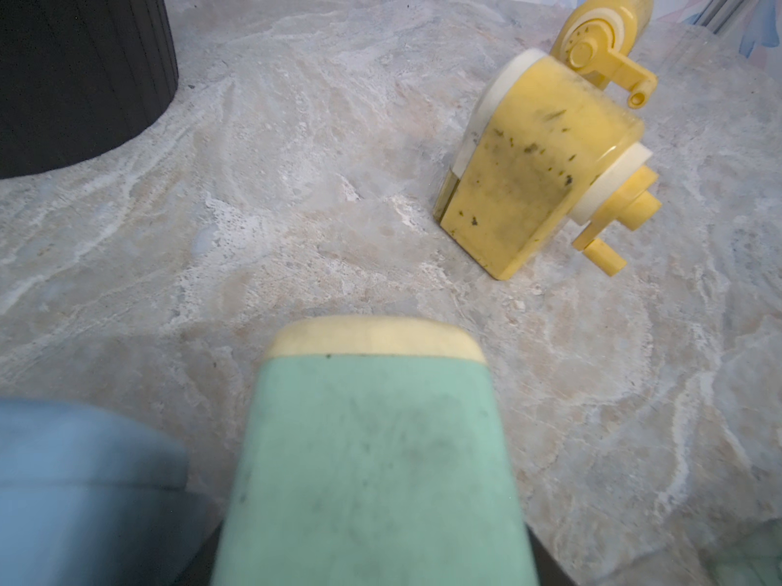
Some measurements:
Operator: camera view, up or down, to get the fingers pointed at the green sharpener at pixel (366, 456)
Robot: up
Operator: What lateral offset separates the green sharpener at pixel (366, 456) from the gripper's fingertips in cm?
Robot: left 0.1
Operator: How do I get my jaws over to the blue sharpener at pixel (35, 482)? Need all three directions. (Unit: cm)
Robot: left 5.5 / up 3.8 / back 2.7
